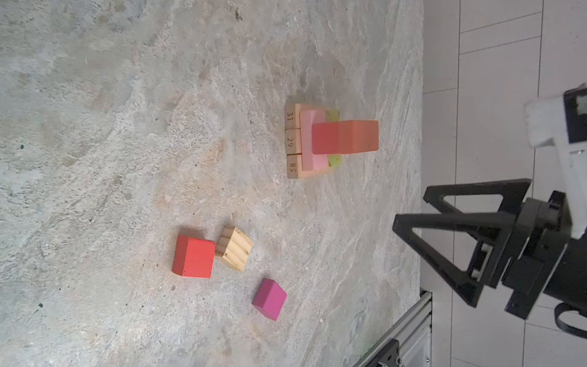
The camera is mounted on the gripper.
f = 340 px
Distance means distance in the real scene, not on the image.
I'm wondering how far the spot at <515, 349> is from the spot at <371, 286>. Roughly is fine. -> ~40 cm.
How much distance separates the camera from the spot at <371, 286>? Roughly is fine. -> ~58 cm.
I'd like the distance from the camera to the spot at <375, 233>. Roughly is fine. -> ~58 cm.
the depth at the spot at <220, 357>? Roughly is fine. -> ~30 cm.
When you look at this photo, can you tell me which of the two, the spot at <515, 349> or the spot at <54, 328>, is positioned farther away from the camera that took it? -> The spot at <515, 349>.
